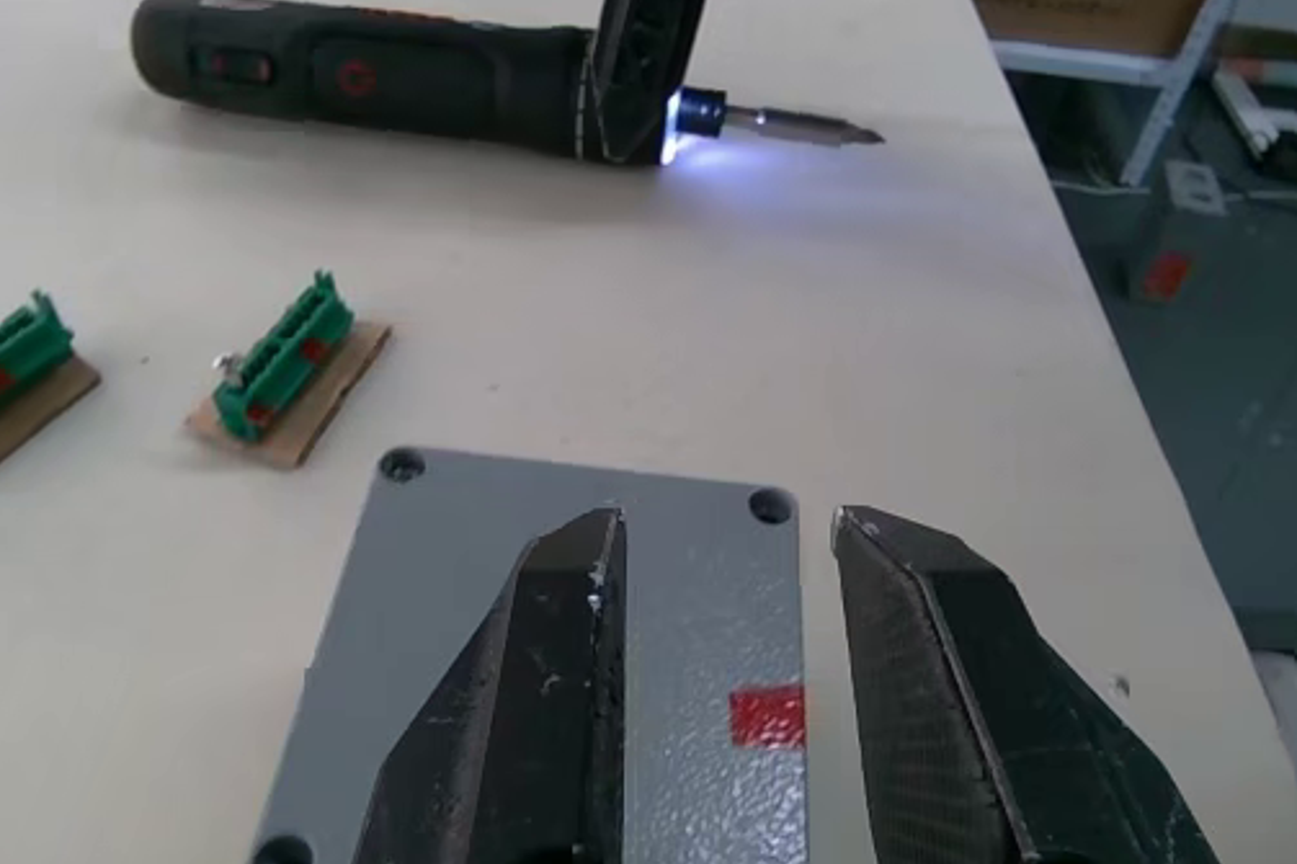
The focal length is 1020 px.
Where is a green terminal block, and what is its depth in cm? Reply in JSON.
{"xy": [264, 382], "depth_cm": 23.4}
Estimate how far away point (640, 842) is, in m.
0.13
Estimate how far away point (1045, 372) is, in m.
0.28
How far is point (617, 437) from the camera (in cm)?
25.3
